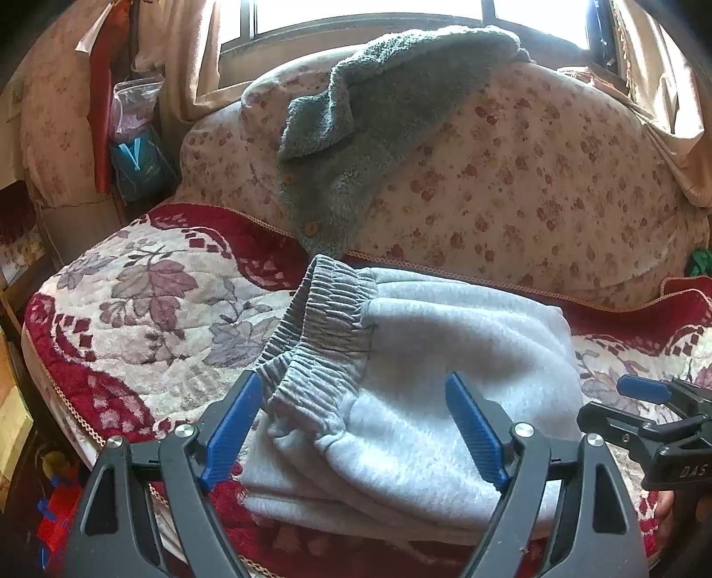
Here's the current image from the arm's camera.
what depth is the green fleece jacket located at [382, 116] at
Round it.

Roughly 43 cm from the viewpoint.

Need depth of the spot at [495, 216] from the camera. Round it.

It's about 44 cm away.

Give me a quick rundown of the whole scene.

A floral sofa sits under a bright window with curtains on both sides, and its seat has a red and cream leaf-patterned cover. A folded light grey garment with an elastic waistband lies on the seat, and a fuzzy grey-green garment is draped over the backrest. Dark gripper jaws with blue pads come in from the bottom, and part of another similar gripper shows at the right edge.

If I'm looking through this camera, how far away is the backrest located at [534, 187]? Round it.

Somewhere near 41 cm.

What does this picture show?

It shows black grippers with blue pads in front of a folded grey garment on a patterned sofa, with a fuzzy grey-green garment over the sofa back.

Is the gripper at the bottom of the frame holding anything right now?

No, its jaws are open with nothing gripped between them, just in front of the folded grey garment.

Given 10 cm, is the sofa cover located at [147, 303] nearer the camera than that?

no

